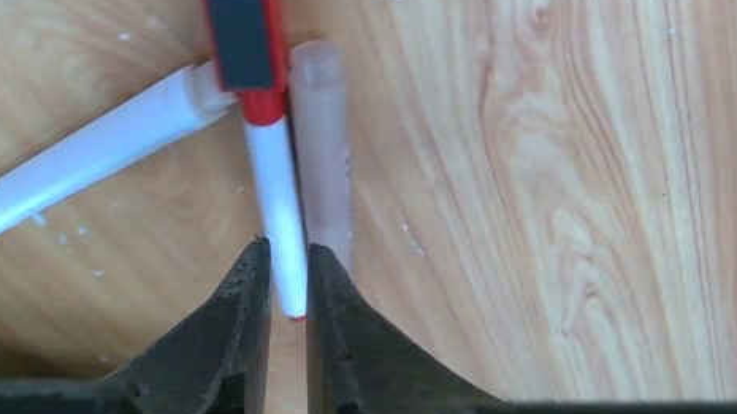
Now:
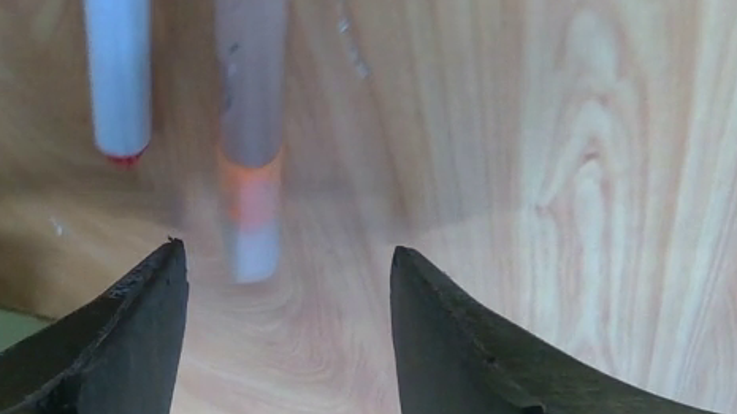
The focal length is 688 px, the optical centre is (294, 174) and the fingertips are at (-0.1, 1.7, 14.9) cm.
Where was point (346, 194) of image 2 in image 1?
[421, 330]
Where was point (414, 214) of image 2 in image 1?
[473, 341]
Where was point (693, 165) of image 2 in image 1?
[669, 296]
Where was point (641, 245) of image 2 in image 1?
[650, 354]
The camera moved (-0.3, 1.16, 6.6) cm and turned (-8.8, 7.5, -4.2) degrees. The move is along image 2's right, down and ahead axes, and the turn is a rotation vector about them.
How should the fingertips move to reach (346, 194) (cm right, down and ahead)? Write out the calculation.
In image 1: (421, 330)
Lens distortion: small
Corrected for the turn = (421, 330) rotated by (8.8, -7.5, 4.2) degrees = (320, 226)
Disparity in y = 226 - 194 = 32 px
Pixels from centre = 226 - 174 = 52 px
Depth = (focal length * move down - pixels from centre * move ahead) / disparity = (688 * 1.16 - 52 * 6.6) / 32 = (798.08 - 343.2) / 32 = 454.88 / 32 = 14.2 cm
Right of the camera = (x - centre x) * depth / focal length = (346 - 294) * 14.2 / 688 = 1.1 cm
Down from the camera = (y - centre y) * depth / focal length = (194 - 174) * 14.2 / 688 = 0.4 cm
From the fingertips = (right, down, depth) - fingertips = (1.1, 0.4, 14.2) - (-0.1, 1.7, 14.9) = (1.2, -1.3, -0.7) cm
If I closed now, would that point be between the fingertips? maybe
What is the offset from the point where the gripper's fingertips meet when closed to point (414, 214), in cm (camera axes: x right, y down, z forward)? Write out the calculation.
In image 1: (473, 341)
Lens distortion: small
Corrected for the turn = (473, 341) rotated by (8.8, -7.5, 4.2) degrees = (368, 238)
Disparity in x = 368 - 414 = -46 px
Pixels from centre = 368 - 294 = 74 px
Depth = (focal length * move right - pixels from centre * move ahead) / disparity = (688 * (-0.3) - 74 * 6.6) / (-46) = (-206.4 - 488.4) / (-46) = -694.8 / (-46) = 15.1 cm
Right of the camera = (x - centre x) * depth / focal length = (414 - 294) * 15.1 / 688 = 2.6 cm
Down from the camera = (y - centre y) * depth / focal length = (214 - 174) * 15.1 / 688 = 0.9 cm
From the fingertips = (right, down, depth) - fingertips = (2.6, 0.9, 15.1) - (-0.1, 1.7, 14.9) = (2.7, -0.8, 0.2) cm
If I closed now, would that point be between the fingertips? maybe
